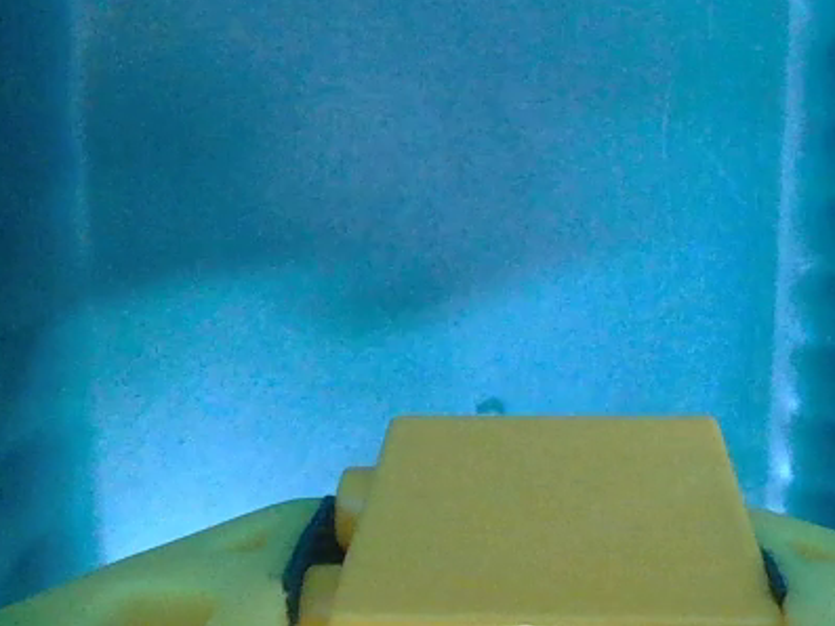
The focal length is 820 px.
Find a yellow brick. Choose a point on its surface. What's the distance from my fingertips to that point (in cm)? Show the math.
Where the fingertips would meet: at (530, 551), depth ≈ 9.3 cm
Yellow brick: at (552, 568), depth ≈ 7.1 cm
Ahead = object depth − fingertip depth = 7.1 − 9.3 = -2.2 cm
Right of the fingertips ≈ 0.2 cm
Down from the fingertips ≈ -0.7 cm
Distance = √(ahead² + right² + down²) = √((-2.2)² + 0.2² + (-0.7)²) = 2.3 cm
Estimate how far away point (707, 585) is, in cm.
6.9
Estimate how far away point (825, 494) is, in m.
0.168
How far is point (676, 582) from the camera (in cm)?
7.0
